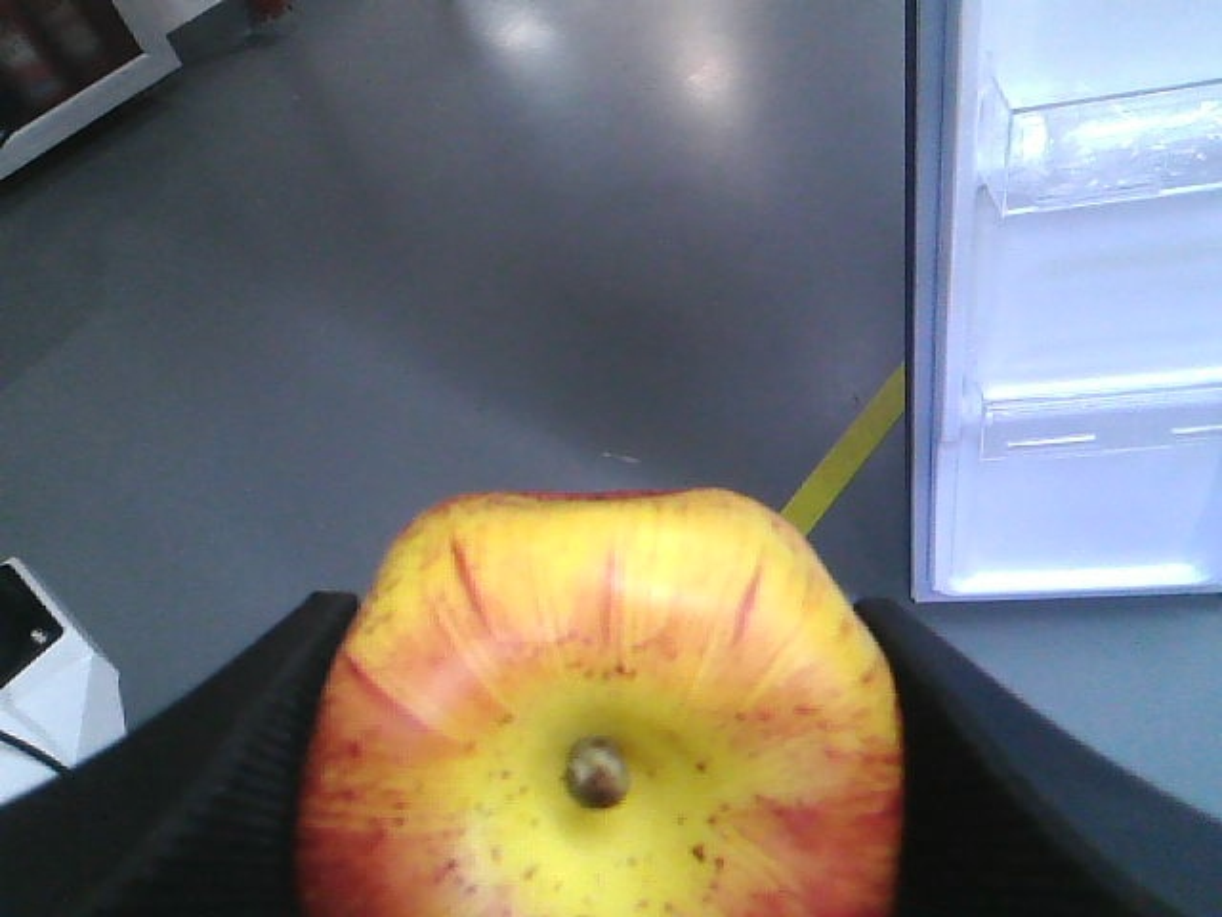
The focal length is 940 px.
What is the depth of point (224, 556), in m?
1.62
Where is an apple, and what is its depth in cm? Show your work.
Location: (608, 705)
Edge pixels: (321, 703), (896, 703)
Apparent size = 896 - 321 = 575 px
Real size ~ 5.8 cm
Distance from the camera = focal length * real size / apparent size = 940 * 5.8 / 575 = 9.5 cm
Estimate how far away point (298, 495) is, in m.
1.68
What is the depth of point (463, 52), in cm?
285.5
